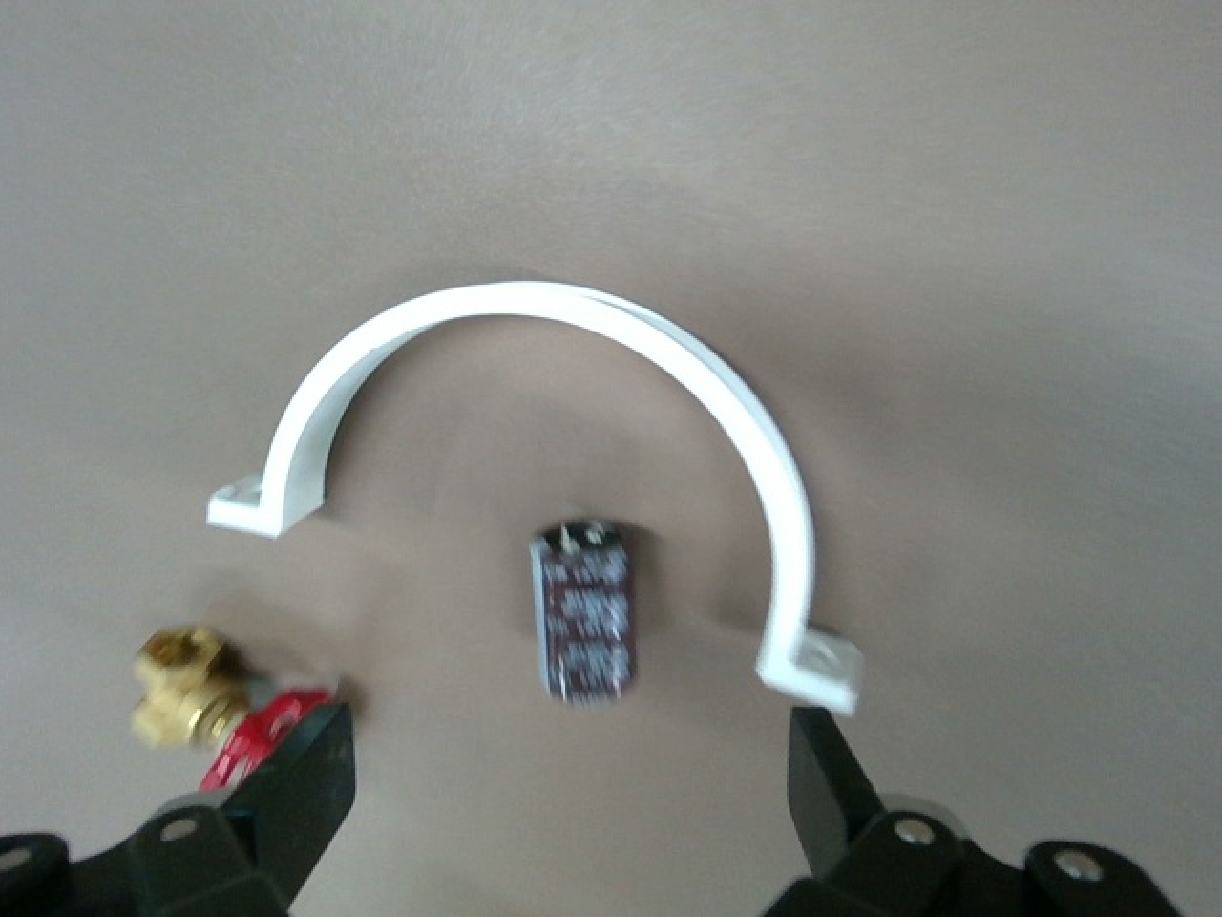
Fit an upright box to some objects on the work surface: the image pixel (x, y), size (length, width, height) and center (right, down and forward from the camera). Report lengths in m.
- white plastic arch bracket: [800, 661], [0.194, 0.092, 0.025], [-0.016, -0.002, 0.208] m
- brown cylindrical capacitor: [581, 568], [0.048, 0.027, 0.027], [-0.005, 0.043, 0.218] m

